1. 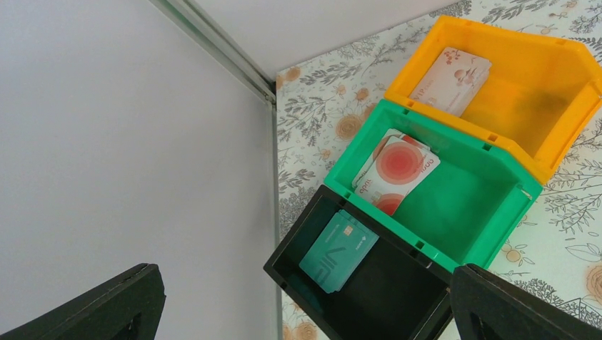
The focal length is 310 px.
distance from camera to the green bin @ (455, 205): 14.0in.
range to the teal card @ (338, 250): 15.0in.
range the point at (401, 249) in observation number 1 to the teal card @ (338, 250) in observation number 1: 3.8in.
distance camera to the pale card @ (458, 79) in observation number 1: 14.1in.
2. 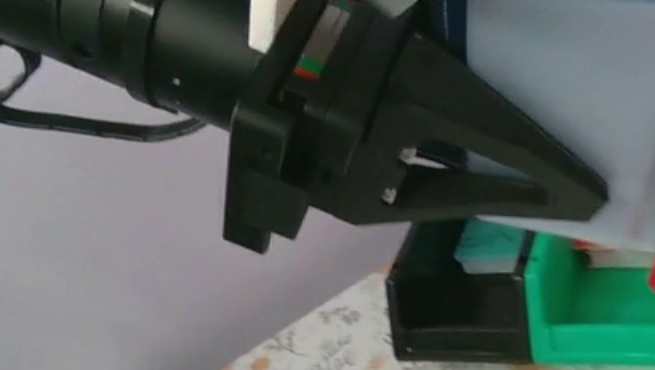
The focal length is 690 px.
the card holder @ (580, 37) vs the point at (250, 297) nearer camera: The card holder @ (580, 37).
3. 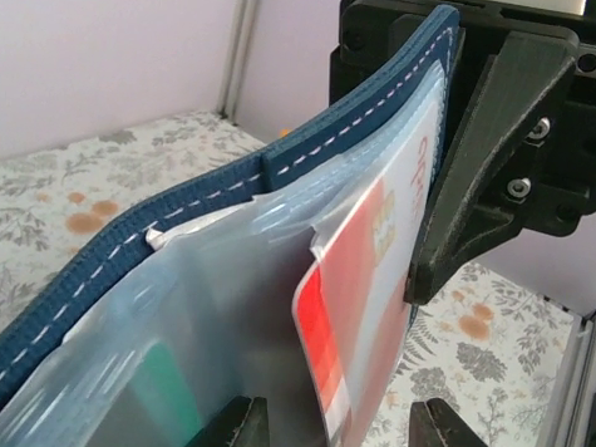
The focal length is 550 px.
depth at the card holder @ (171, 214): 2.7in.
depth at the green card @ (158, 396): 2.9in.
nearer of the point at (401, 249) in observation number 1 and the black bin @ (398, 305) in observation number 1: The point at (401, 249) in observation number 1.
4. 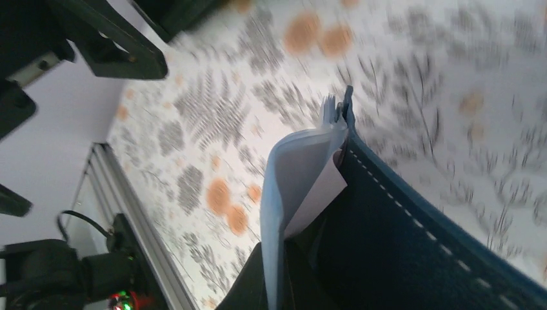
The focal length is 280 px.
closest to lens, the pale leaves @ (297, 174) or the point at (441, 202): The pale leaves @ (297, 174).
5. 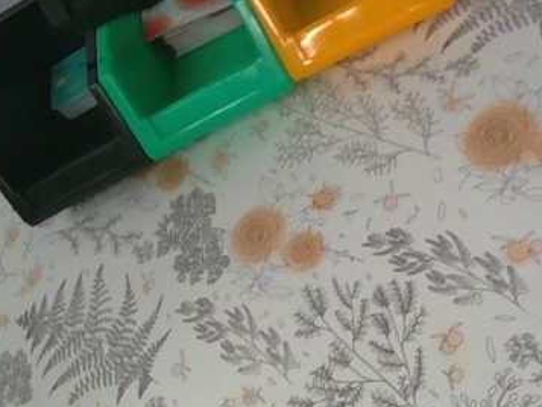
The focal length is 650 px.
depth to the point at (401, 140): 16.6in.
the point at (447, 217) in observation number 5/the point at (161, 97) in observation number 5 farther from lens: The point at (161, 97) in observation number 5.
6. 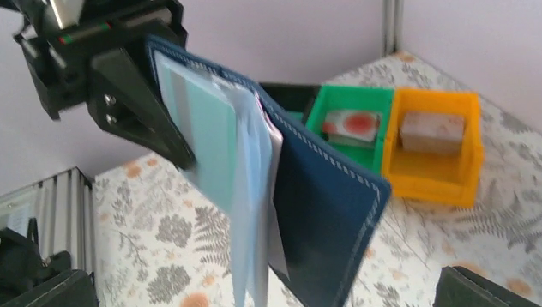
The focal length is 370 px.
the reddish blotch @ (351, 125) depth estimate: 24.3in.
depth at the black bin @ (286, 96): 26.4in.
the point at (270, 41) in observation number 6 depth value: 28.7in.
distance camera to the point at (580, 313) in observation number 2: 20.8in.
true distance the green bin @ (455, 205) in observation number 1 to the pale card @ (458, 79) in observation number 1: 5.8in.
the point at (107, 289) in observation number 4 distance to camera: 14.3in.
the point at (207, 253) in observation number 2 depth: 27.4in.
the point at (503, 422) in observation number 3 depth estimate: 21.6in.
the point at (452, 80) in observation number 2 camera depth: 6.9in.
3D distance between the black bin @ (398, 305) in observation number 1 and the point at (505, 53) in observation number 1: 12.0in.
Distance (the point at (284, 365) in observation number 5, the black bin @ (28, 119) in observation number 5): 12.4in.
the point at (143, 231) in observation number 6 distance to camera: 23.1in.
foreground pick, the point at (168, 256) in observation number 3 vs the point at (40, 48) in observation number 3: The point at (168, 256) in observation number 3.
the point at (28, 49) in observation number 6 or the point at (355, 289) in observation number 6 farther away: The point at (355, 289) in observation number 6.
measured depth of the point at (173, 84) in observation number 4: 16.1in.
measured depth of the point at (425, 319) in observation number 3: 25.7in.
